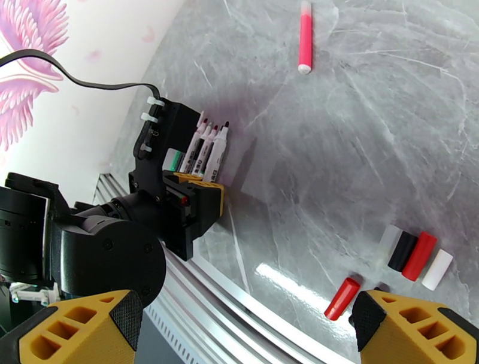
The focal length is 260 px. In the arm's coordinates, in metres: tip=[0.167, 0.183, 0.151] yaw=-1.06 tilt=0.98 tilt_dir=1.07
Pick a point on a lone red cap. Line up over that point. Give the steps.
Lone red cap: at (342, 299)
Spot straight below the gripper: (350, 277)
Error right in the image ≈ -0.005 m
Error up in the image ≈ -0.018 m
Image right, in the arm's axes = (cos(yaw), sin(yaw)) = (cos(-1.06), sin(-1.06)) = (0.489, -0.872)
Image up, in the arm's axes = (-sin(yaw), cos(yaw)) = (0.872, 0.489)
Move = error right × image right + error up × image up = -0.005 × (0.489, -0.872) + (-0.018) × (0.872, 0.489) = (-0.018, -0.004) m
Goal = tip + move = (0.167, 0.183) + (-0.018, -0.004) = (0.149, 0.179) m
Distance to move = √((-0.018)² + (-0.004)²) = 0.018 m
Lined up to begin with (within 0.02 m)? 0.018 < 0.02, so yes
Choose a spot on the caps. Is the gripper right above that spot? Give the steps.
Caps: at (413, 254)
Spot straight below the gripper: (350, 277)
Error right in the image ≈ 0.058 m
Error up in the image ≈ 0.013 m
Image right, in the arm's axes = (cos(yaw), sin(yaw)) = (cos(-1.06), sin(-1.06)) = (0.489, -0.872)
Image up, in the arm's axes = (-sin(yaw), cos(yaw)) = (0.872, 0.489)
Move = error right × image right + error up × image up = 0.058 × (0.489, -0.872) + 0.013 × (0.872, 0.489) = (0.040, -0.044) m
Goal = tip + move = (0.167, 0.183) + (0.040, -0.044) = (0.207, 0.139) m
Distance to move = √(0.040² + (-0.044)²) = 0.059 m
Lined up (within 0.02 m)? 0.059 ≥ 0.02, so no
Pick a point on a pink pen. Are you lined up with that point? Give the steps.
Pink pen: at (305, 36)
Spot straight below the gripper: (350, 277)
Error right in the image ≈ -0.006 m
Error up in the image ≈ 0.276 m
Image right, in the arm's axes = (cos(yaw), sin(yaw)) = (cos(-1.06), sin(-1.06)) = (0.489, -0.872)
Image up, in the arm's axes = (-sin(yaw), cos(yaw)) = (0.872, 0.489)
Move = error right × image right + error up × image up = -0.006 × (0.489, -0.872) + 0.276 × (0.872, 0.489) = (0.238, 0.140) m
Goal = tip + move = (0.167, 0.183) + (0.238, 0.140) = (0.405, 0.323) m
Distance to move = √(0.238² + 0.140²) = 0.276 m
Lined up (within 0.02 m)? 0.276 ≥ 0.02, so no
